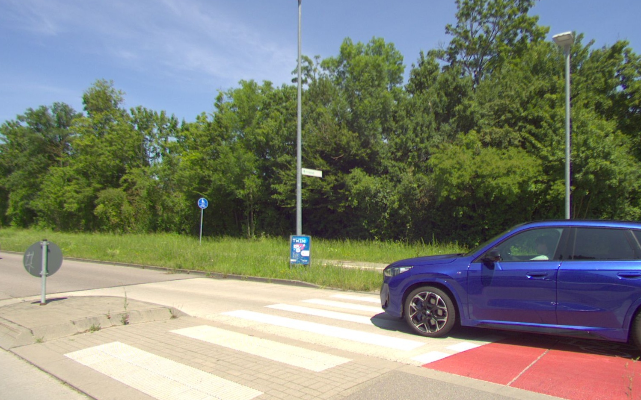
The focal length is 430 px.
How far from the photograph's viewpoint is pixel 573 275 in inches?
194

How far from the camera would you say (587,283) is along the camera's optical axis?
488cm

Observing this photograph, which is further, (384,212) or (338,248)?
(384,212)

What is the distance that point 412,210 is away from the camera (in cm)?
2123

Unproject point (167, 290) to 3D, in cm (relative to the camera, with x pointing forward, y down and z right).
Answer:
(1046, 216, -372)

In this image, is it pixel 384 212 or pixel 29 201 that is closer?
pixel 384 212

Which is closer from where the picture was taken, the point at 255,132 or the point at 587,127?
the point at 587,127

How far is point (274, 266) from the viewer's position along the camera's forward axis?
43.0ft

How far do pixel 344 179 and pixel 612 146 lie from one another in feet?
38.0

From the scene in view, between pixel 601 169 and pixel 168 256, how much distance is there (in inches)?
679

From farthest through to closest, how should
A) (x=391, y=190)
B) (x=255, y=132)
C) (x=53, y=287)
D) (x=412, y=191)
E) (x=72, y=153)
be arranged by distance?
1. (x=72, y=153)
2. (x=255, y=132)
3. (x=391, y=190)
4. (x=412, y=191)
5. (x=53, y=287)

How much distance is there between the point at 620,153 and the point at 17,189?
70664 mm

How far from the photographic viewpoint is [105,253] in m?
19.0

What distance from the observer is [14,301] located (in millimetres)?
8570

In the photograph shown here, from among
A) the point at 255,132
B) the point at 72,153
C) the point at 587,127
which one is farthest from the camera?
the point at 72,153

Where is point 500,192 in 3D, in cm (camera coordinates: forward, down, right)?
(1695, -31, 722)

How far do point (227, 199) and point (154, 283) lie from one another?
59.5 feet

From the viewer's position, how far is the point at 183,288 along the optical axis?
36.9 feet

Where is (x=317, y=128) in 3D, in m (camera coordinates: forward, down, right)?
(25.39, -4.08, -0.15)

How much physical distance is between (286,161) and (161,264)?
11.7m

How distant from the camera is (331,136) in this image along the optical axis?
22.0m

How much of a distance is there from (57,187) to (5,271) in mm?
38111

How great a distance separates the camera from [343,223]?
79.2 feet
